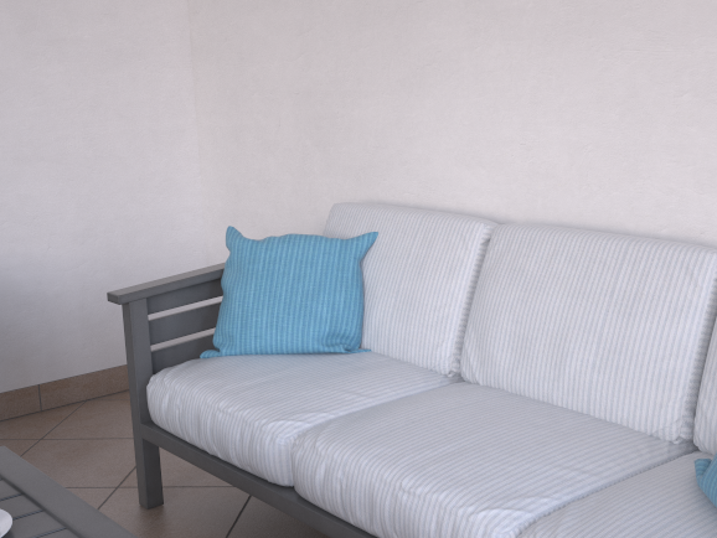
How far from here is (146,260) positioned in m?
4.07

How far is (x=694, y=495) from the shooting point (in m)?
1.86

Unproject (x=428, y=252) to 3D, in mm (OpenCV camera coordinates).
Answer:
(179, -43, 2799)

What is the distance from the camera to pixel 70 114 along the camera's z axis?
3.82 metres

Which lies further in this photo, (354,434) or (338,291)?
(338,291)

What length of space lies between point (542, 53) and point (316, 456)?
44.8 inches

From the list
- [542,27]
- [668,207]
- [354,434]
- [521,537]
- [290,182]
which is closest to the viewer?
[521,537]

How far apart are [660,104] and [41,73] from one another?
220cm

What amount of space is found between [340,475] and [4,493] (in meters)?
0.65

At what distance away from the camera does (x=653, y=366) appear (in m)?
2.20

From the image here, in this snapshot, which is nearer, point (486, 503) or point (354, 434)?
point (486, 503)

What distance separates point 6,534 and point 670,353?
4.18 ft

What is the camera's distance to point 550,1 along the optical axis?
2.64 metres

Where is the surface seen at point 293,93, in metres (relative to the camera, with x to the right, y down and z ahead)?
(-0.21, -0.57, 3.58)

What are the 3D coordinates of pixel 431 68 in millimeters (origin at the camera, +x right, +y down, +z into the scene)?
(201, -555, 3027)

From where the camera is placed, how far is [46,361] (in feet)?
12.7

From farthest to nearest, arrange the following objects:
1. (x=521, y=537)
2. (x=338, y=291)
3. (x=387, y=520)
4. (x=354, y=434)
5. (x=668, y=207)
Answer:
(x=338, y=291), (x=668, y=207), (x=354, y=434), (x=387, y=520), (x=521, y=537)

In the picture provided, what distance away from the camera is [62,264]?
3.88m

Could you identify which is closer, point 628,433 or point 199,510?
point 628,433

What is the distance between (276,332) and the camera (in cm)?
288

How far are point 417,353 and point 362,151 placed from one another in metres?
0.82

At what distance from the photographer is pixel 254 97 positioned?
3.77 metres

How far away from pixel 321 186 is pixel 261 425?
123 cm
